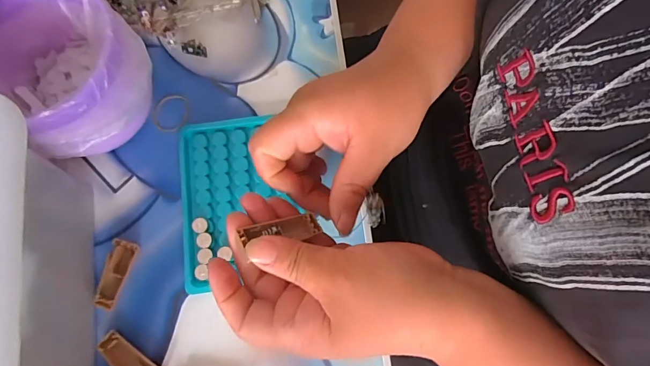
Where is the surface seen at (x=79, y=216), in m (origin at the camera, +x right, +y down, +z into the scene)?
(-0.192, 0.026, 0.302)

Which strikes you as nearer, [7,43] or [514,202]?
[514,202]

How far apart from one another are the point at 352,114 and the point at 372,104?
13 mm

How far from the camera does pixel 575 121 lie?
174 millimetres

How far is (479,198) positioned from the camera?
26.1 centimetres

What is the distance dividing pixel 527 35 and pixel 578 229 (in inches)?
3.80

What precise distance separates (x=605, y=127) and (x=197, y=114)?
0.911 feet

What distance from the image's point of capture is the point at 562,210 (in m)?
0.177

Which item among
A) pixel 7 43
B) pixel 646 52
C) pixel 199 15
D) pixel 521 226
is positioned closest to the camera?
pixel 646 52

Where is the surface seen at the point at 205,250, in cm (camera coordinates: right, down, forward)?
(-8.9, 5.0, 28.8)

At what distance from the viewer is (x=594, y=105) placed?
0.168 metres

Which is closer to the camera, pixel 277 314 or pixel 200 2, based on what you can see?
pixel 277 314

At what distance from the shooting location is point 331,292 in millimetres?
190

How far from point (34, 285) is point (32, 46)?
181 mm

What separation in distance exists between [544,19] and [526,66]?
0.072 feet

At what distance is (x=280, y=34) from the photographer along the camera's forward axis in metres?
0.338

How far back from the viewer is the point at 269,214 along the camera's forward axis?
0.768ft

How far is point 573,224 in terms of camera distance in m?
0.173

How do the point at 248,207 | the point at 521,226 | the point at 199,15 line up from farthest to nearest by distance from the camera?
the point at 199,15
the point at 248,207
the point at 521,226

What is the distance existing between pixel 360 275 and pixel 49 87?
0.935ft

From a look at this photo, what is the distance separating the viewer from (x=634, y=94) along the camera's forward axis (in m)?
0.157

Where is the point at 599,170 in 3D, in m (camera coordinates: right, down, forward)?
(0.117, -0.005, 0.165)

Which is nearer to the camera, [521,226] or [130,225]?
[521,226]
